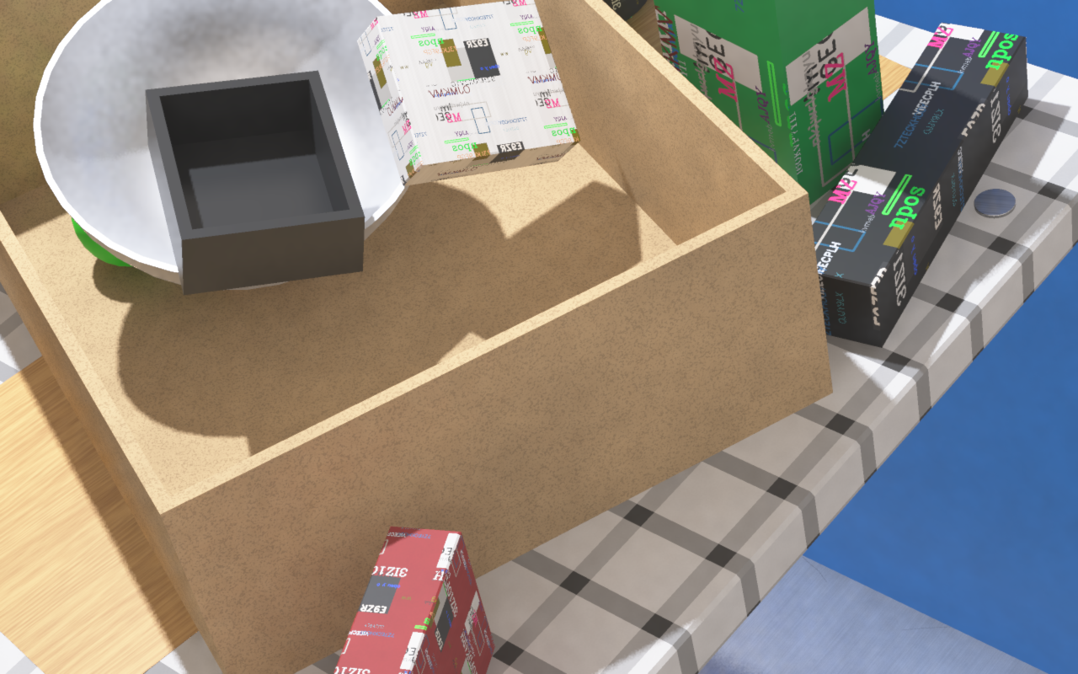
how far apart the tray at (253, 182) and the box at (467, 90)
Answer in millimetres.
The distance is about 110 mm.
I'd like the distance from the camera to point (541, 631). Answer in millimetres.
Depth: 1003 mm.
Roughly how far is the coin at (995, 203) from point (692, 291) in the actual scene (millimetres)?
Close to 222 mm.
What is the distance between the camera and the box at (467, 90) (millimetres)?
Looks like 1117 mm.
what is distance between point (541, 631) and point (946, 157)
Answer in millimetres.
~307 mm
